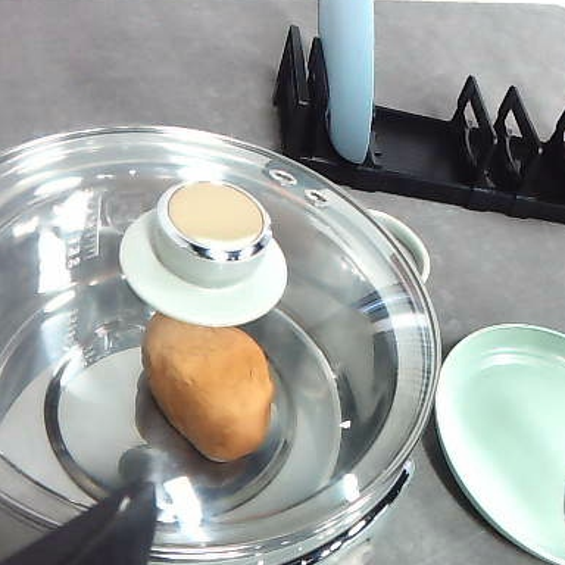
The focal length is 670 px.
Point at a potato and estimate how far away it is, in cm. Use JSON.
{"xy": [209, 372], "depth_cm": 33.6}
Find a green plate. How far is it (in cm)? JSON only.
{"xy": [536, 409], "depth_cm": 54.0}
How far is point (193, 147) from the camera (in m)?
0.376
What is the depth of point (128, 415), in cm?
38.4
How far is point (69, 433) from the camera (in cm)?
36.0
